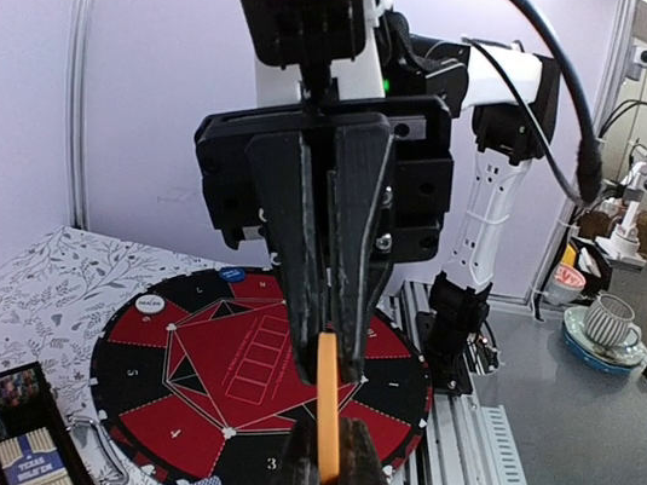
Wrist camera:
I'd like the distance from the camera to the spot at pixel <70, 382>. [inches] 17.3 inches.
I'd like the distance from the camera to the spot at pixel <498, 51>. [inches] 13.2 inches.
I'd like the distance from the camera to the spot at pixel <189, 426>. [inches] 17.0 inches.
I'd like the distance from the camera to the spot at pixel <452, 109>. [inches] 10.0 inches.
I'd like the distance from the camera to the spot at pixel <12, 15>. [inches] 18.8 inches.
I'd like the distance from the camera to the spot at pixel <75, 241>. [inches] 29.0 inches.
